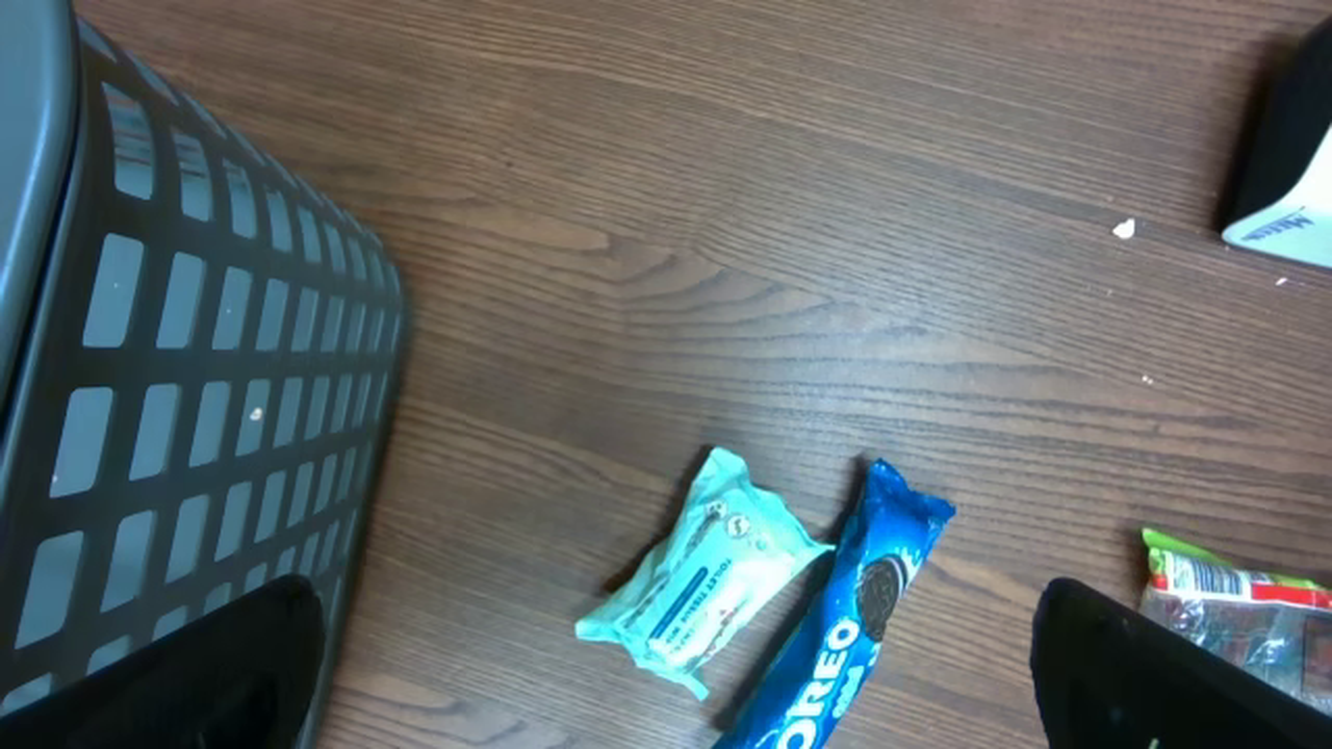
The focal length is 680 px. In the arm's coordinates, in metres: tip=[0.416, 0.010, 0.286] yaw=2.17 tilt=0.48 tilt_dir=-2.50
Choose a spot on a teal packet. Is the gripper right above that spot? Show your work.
Teal packet: at (737, 550)
Spot straight below the gripper: (678, 446)
Gap right in the picture ≈ 0.032 m
Gap up in the picture ≈ -0.052 m
Picture right, in the arm's axes = (cos(yaw), sin(yaw)) = (cos(2.17), sin(2.17)) = (-0.564, 0.826)
Picture up, in the arm's axes = (-sin(yaw), cos(yaw)) = (-0.826, -0.564)
Move = gap right × picture right + gap up × picture up = 0.032 × (-0.564, 0.826) + (-0.052) × (-0.826, -0.564) = (0.025, 0.056) m
New position = tip + move = (0.416, 0.010) + (0.025, 0.056) = (0.441, 0.066) m
Length of the move = √(0.025² + 0.056²) = 0.061 m
Lined up (within 0.02 m)? 0.061 ≥ 0.02, so no
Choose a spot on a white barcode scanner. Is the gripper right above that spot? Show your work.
White barcode scanner: at (1283, 190)
Spot straight below the gripper: (678, 446)
Gap right in the picture ≈ 0.292 m
Gap up in the picture ≈ 0.131 m
Picture right, in the arm's axes = (cos(yaw), sin(yaw)) = (cos(2.17), sin(2.17)) = (-0.564, 0.826)
Picture up, in the arm's axes = (-sin(yaw), cos(yaw)) = (-0.826, -0.564)
Move = gap right × picture right + gap up × picture up = 0.292 × (-0.564, 0.826) + 0.131 × (-0.826, -0.564) = (-0.273, 0.167) m
New position = tip + move = (0.416, 0.010) + (-0.273, 0.167) = (0.143, 0.177) m
Length of the move = √((-0.273)² + 0.167²) = 0.320 m
Lined up (within 0.02 m)? 0.320 ≥ 0.02, so no
